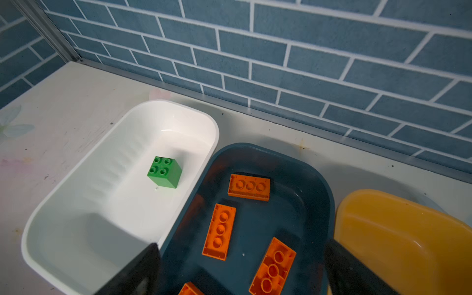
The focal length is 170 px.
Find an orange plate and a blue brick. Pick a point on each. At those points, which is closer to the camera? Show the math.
Orange plate: pixel (246, 186), depth ≈ 26.2 cm
Blue brick: pixel (369, 39), depth ≈ 21.5 cm
Comparison: 21.5 < 26.2
Closer to the camera: blue brick
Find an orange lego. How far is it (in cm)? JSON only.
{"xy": [274, 268], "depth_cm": 20.4}
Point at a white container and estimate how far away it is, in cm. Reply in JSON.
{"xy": [105, 212], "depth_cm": 26.0}
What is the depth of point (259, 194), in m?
0.258
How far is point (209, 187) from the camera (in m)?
0.239
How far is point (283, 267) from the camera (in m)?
0.204
